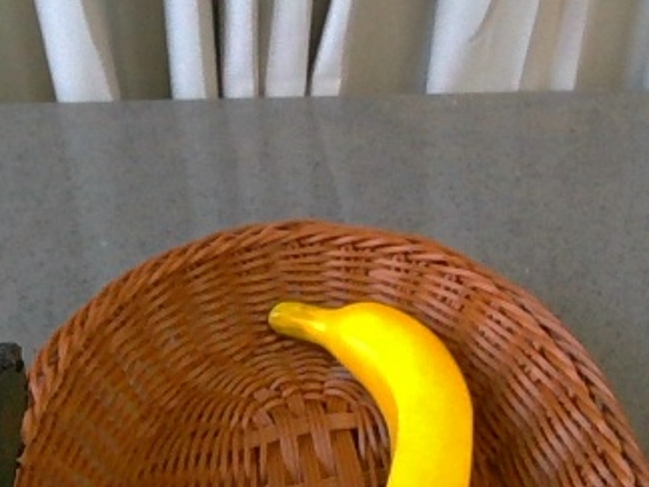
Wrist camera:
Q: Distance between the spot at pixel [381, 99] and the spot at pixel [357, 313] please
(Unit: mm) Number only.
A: 329
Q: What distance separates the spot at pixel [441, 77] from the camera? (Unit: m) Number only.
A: 0.655
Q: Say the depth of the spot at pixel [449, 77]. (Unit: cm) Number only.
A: 65.2
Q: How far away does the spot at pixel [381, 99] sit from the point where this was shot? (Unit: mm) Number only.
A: 665
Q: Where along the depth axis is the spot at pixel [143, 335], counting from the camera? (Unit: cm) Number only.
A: 37.2
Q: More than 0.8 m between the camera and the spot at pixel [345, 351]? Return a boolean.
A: false
